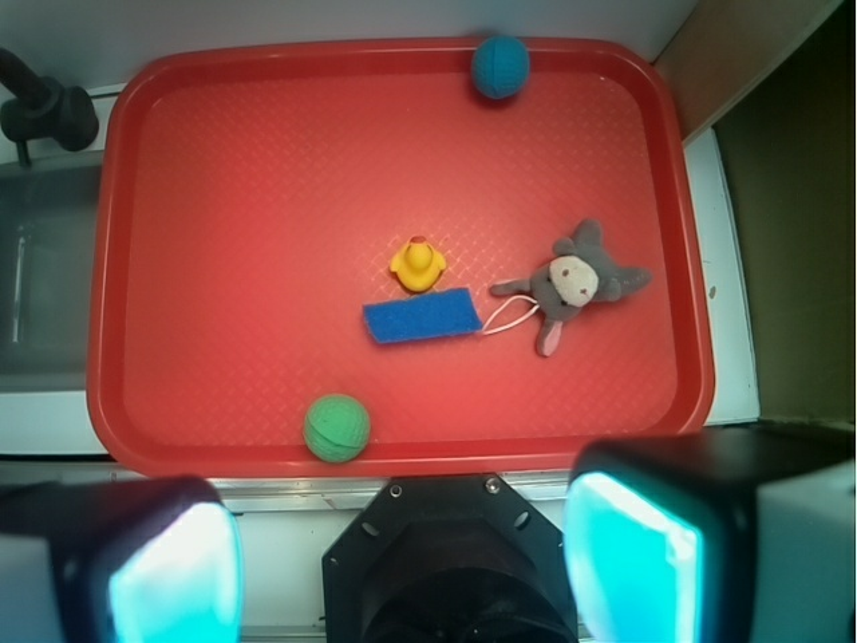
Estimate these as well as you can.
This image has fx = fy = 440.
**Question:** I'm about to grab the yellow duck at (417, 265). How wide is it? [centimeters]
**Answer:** 3 cm

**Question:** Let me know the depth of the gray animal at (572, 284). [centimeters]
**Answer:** 27 cm

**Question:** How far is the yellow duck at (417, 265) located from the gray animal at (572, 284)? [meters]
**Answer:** 0.10 m

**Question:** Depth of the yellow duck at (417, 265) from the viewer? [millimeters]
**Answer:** 286 mm

